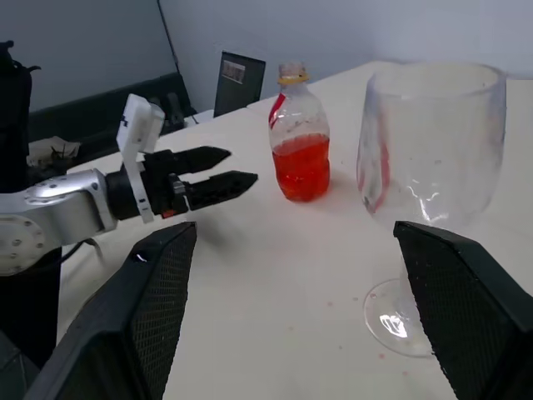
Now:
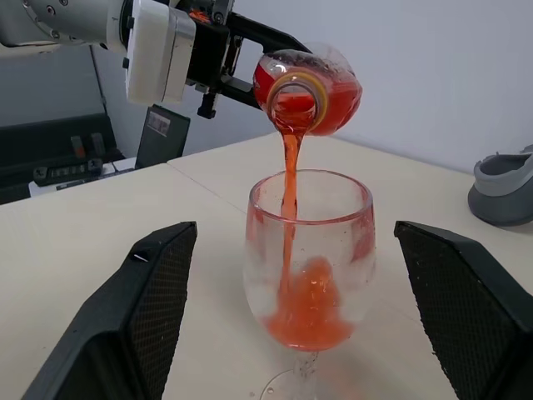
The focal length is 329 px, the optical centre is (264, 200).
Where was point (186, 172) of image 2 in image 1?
[265, 115]
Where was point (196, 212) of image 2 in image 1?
hidden
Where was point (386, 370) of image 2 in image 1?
hidden
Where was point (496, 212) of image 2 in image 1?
out of view
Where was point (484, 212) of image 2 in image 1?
out of view
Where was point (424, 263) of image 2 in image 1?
on the gripper
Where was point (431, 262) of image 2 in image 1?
on the gripper
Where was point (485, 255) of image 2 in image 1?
on the gripper
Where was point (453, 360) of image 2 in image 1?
on the gripper
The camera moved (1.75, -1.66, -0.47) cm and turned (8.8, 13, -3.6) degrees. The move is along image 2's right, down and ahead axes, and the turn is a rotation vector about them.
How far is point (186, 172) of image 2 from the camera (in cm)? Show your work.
In image 1: (265, 115)
Lens distortion: small
Corrected for the turn = (265, 115) rotated by (-8.8, -13, 3.6) degrees = (194, 164)
Disparity in x = 194 - 186 = 8 px, too small to triangulate
Depth ≈ 63.8 cm
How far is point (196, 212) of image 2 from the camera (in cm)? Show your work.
In image 1: hidden, so can't triangulate
Depth ≈ 49.4 cm
